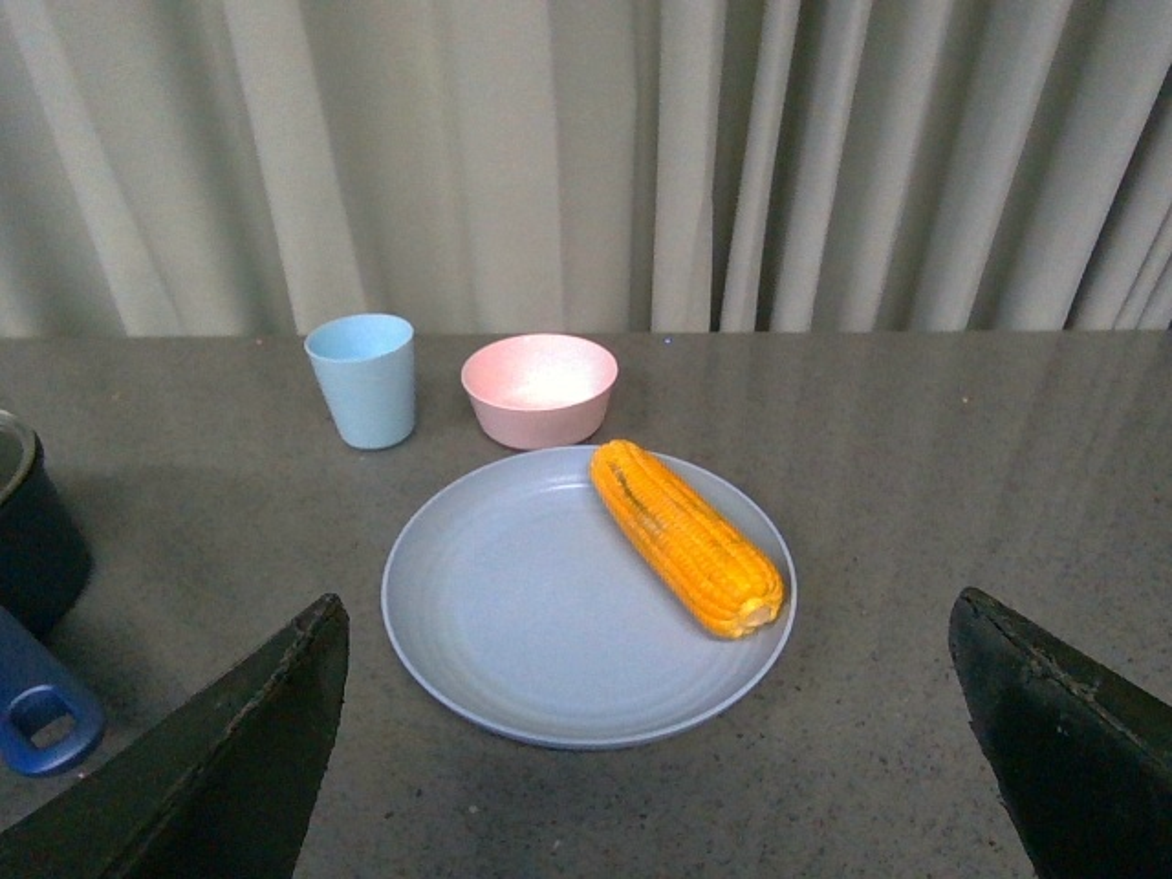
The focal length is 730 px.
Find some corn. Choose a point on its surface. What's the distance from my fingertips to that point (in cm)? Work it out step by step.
Where the fingertips would meet: at (643, 611), depth ≈ 10.0 cm
Corn: at (726, 581), depth ≈ 37.2 cm
Ahead = object depth − fingertip depth = 37.2 − 10.0 = 27.2 cm
Right of the fingertips ≈ 6.3 cm
Down from the fingertips ≈ 4.6 cm
Distance = √(ahead² + right² + down²) = √(27.2² + 6.3² + 4.6²) = 28.3 cm
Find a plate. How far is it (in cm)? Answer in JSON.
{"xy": [526, 614], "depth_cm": 40.7}
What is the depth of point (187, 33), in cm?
59.0
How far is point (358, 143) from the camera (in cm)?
63.2
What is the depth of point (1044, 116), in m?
0.620
